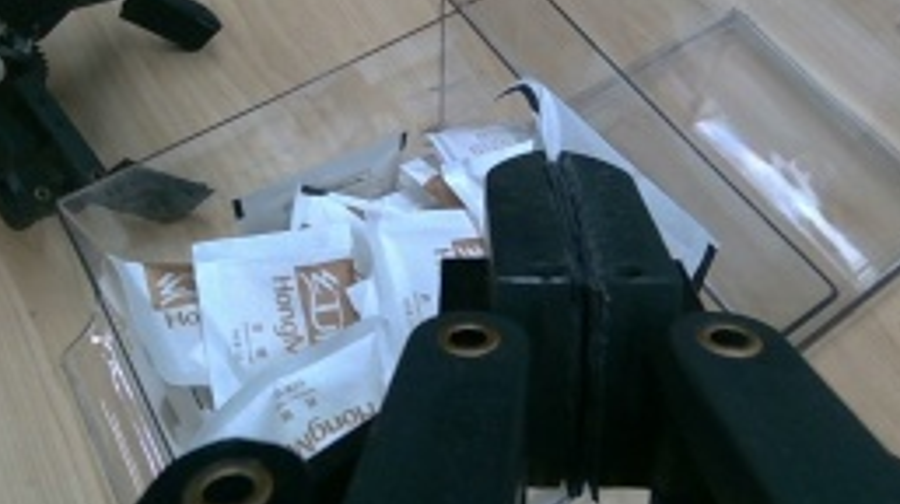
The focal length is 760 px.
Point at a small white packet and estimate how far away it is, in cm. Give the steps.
Position in the image: (278, 278)
Edges: (205, 324), (347, 304)
Size in pixels = √((347 - 205)² + (324 - 304)²) = 143 px
Real size ≈ 4.2 cm
Depth = focal length · real size / size in pixels = 760 · 4.2 / 143 = 22.3 cm
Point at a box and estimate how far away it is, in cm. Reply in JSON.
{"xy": [810, 50], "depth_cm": 39.2}
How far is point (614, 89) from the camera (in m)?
0.239
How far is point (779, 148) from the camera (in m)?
0.358
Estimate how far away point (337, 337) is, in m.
0.216
